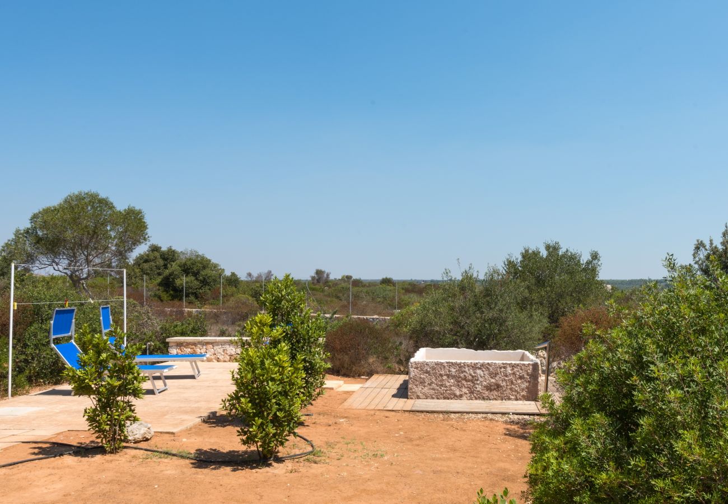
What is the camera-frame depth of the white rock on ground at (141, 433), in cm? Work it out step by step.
Opposite edges: (126, 432), (154, 432)
Actual size across the line of sight ≈ 30.4 cm
Size in pixels = 154 − 126 = 28 px
Focal length ≈ 560 px
Distance = focal length × actual size / size in pixels = 560 × 30.4 / 28 = 608.0 cm
